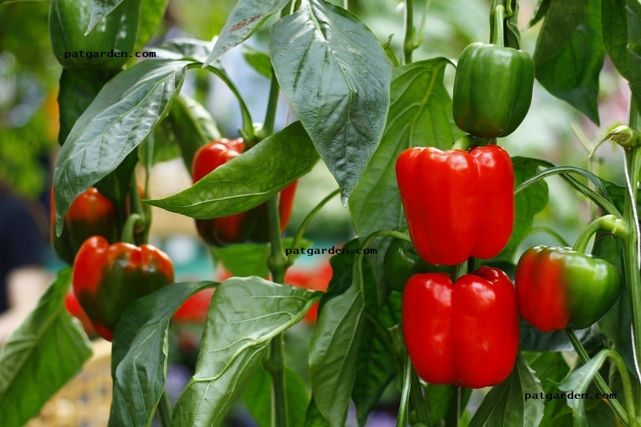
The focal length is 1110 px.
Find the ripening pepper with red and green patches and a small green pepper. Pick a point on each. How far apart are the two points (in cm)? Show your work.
Ripening pepper with red and green patches: at (243, 220), depth ≈ 99.2 cm
Small green pepper: at (492, 90), depth ≈ 79.4 cm
Difference across the image ≈ 21.3 cm
Depth difference = 99.2 − 79.4 = 19.8 cm
Distance = √(difference across the image² + depth difference²) = √(21.3² + 19.8²) = 29.1 cm
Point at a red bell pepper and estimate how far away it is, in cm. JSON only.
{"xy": [461, 327], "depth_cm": 83.7}
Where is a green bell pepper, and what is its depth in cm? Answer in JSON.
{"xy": [565, 288], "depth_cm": 80.2}
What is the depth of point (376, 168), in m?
0.92
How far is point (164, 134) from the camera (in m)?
1.15
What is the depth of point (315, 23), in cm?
82.7
